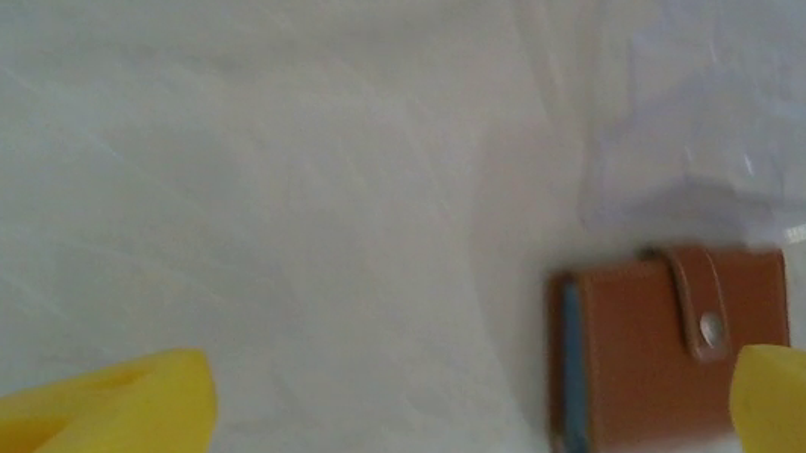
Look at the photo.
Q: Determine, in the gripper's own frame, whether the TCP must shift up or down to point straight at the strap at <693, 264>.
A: Down.
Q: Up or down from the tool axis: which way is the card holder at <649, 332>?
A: Down.
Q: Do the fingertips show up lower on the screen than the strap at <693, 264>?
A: Yes.
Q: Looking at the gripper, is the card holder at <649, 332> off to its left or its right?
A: Right.
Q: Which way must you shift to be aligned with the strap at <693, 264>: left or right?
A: Right.
